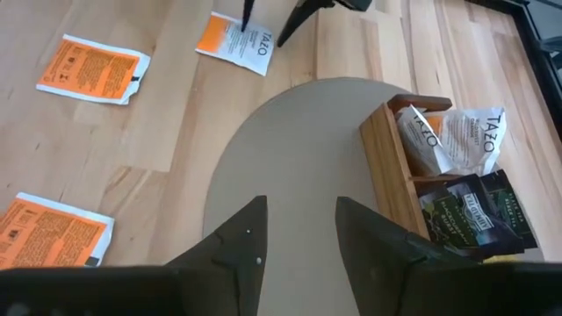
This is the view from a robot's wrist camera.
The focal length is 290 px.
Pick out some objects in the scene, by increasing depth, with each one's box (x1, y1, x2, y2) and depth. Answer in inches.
orange tea packet: [0, 193, 114, 269], 8.2 in
black tea packet: [419, 175, 524, 261], 9.2 in
black tea packet: [480, 170, 537, 248], 9.6 in
orange tea packet: [36, 34, 150, 104], 10.5 in
wooden box: [360, 95, 456, 239], 10.6 in
white tea packet: [398, 106, 507, 176], 10.6 in
gray round placemat: [204, 78, 407, 316], 11.7 in
white tea packet: [196, 12, 274, 75], 12.8 in

